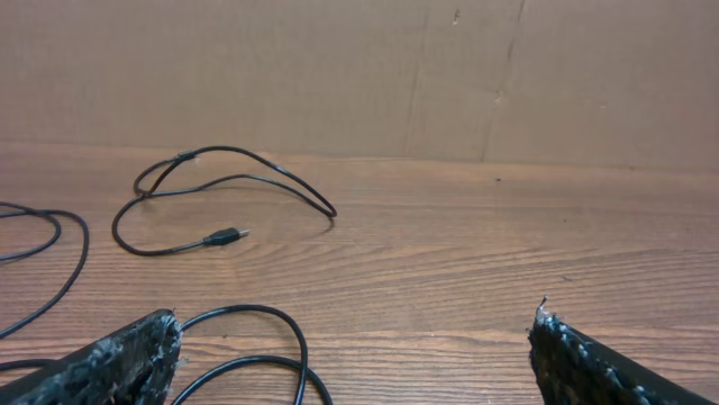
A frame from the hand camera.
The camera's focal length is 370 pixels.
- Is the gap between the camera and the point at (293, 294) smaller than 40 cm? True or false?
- true
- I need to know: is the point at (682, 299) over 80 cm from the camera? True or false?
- false
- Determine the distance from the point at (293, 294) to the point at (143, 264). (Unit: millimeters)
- about 151 mm
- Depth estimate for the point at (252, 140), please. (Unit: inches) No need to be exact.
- about 24 in
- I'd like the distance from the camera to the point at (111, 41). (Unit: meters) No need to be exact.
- about 0.51 m
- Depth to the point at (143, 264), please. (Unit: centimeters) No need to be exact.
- about 35 cm
